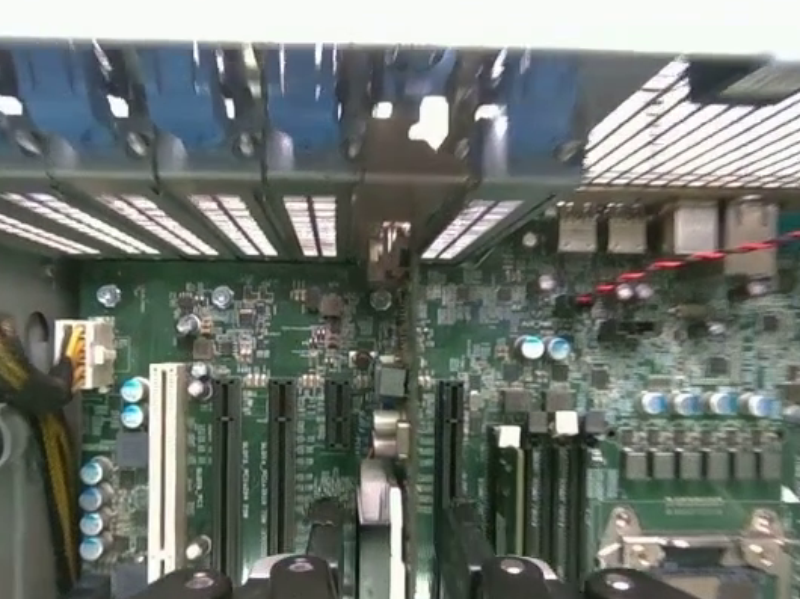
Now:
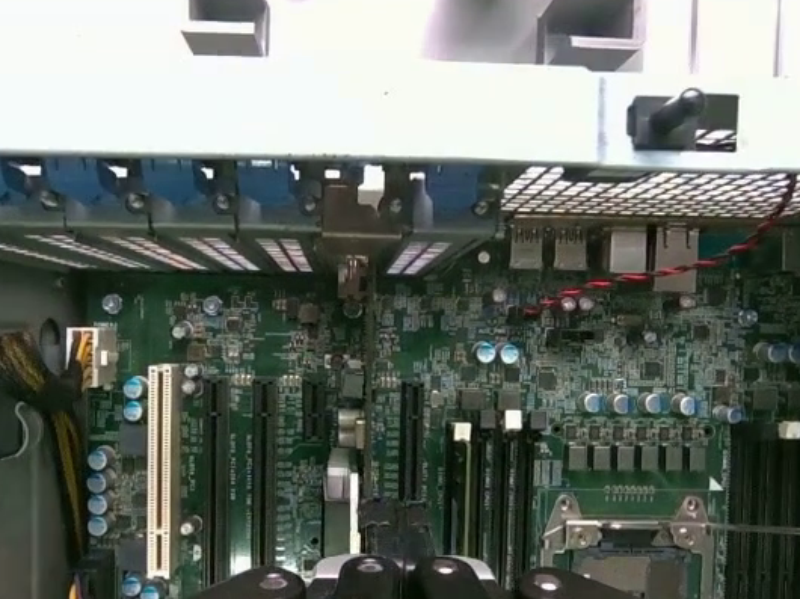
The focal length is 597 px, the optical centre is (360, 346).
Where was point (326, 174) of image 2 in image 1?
[375, 111]
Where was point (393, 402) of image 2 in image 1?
[426, 404]
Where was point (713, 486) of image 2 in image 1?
[788, 497]
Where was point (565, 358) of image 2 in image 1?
[619, 353]
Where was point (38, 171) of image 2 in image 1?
[17, 107]
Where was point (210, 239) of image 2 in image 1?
[227, 199]
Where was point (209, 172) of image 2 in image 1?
[230, 108]
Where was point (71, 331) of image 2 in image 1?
[61, 324]
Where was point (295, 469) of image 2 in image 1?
[316, 482]
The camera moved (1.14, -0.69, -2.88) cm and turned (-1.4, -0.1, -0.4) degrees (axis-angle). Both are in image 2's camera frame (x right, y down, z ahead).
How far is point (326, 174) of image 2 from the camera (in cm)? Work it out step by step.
In image 1: (375, 111)
Lens distortion: small
Corrected for the turn = (375, 111) rotated by (1.4, 0.1, 0.4) degrees = (378, 94)
Shift in y = 94 - 174 = -80 px
Pixels from centre = 94 - 346 = -252 px
Depth = (focal length × move down - pixels from centre × move ahead) / shift = (597 × (-0.69) - (-252) × (-2.88)) / (-80) = (-411.93 - 725.76) / (-80) = -1137.69 / (-80) = 14.2 cm
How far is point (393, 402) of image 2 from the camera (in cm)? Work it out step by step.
In image 1: (426, 404)
Lens distortion: small
Corrected for the turn = (426, 404) rotated by (1.4, 0.1, 0.4) degrees = (427, 390)
Shift in x = 427 - 393 = 34 px
Pixels from centre = 427 - 360 = 67 px
Depth = (focal length × move right - pixels from centre × move ahead) / shift = (597 × 1.14 - 67 × (-2.88)) / 34 = (680.58 - (-192.96)) / 34 = 873.54 / 34 = 25.7 cm
